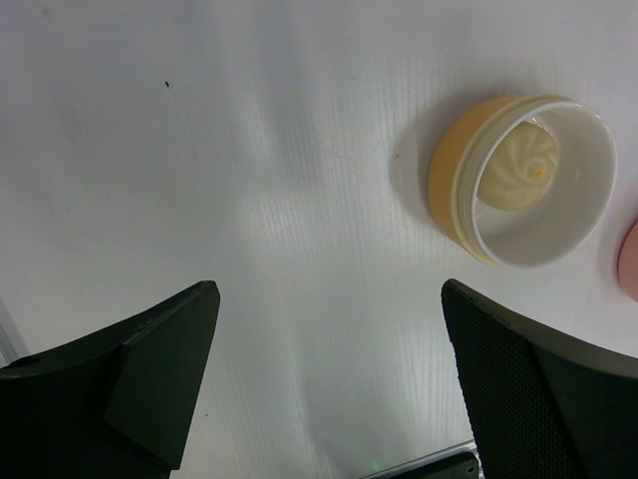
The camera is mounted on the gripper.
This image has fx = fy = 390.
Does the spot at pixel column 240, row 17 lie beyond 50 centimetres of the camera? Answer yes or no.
No.
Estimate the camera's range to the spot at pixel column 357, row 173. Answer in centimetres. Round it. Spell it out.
Twenty-seven centimetres.
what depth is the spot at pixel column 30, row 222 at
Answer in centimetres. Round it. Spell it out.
Twenty-three centimetres.
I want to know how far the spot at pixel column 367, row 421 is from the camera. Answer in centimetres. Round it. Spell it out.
Thirty-five centimetres.
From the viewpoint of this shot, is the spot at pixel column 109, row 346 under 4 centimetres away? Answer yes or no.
No.
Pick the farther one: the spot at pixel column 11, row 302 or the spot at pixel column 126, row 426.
The spot at pixel column 11, row 302.
